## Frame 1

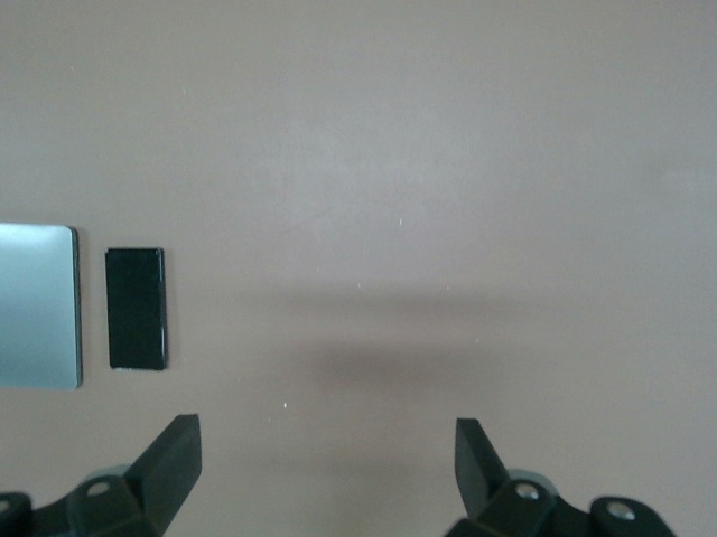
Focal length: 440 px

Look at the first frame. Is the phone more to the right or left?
left

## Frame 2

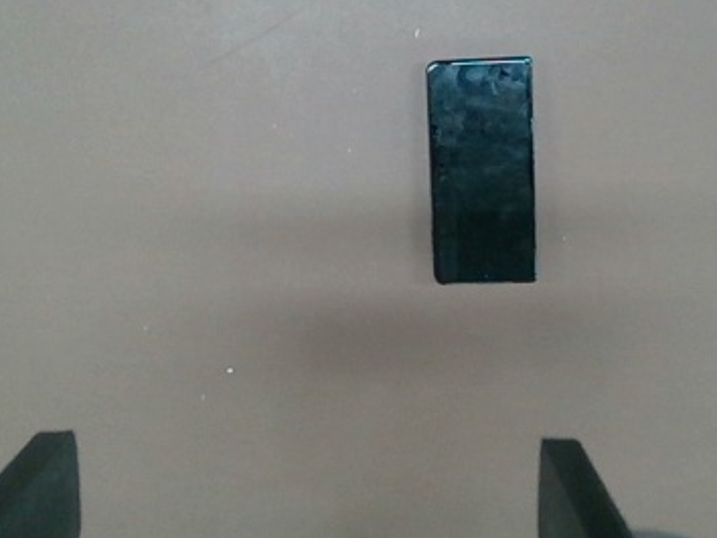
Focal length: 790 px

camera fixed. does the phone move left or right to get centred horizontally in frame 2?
left

